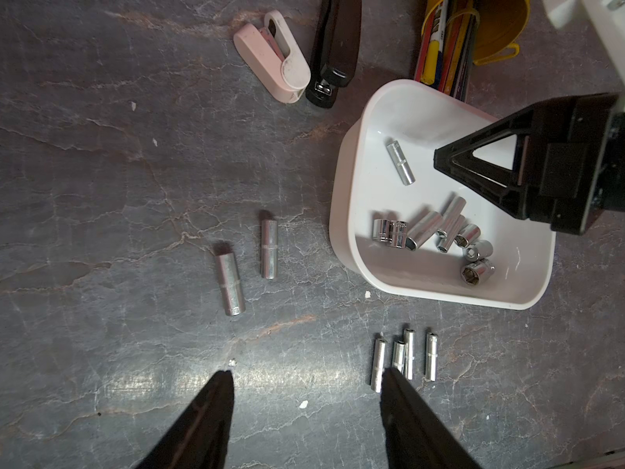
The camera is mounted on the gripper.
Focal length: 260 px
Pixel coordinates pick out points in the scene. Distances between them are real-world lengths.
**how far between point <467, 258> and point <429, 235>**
Around 75 millimetres.

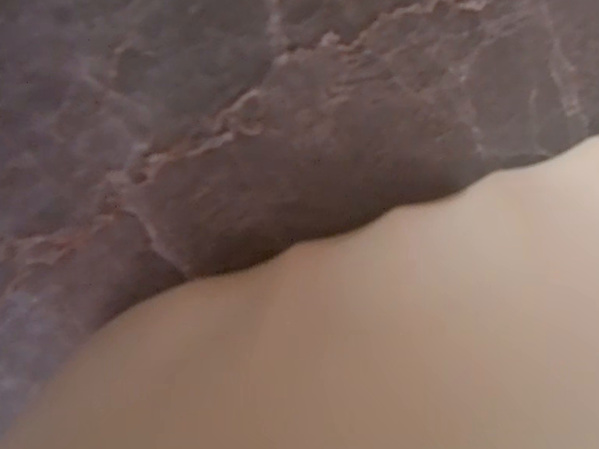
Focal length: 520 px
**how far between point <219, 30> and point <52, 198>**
Around 37 millimetres.

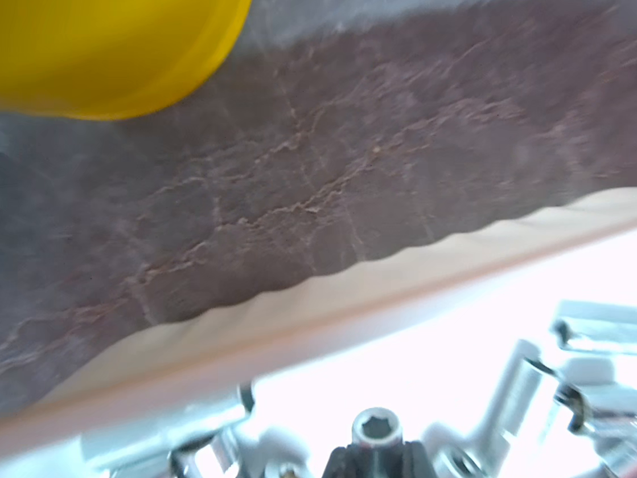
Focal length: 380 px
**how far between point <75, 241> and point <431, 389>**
Around 124 millimetres.

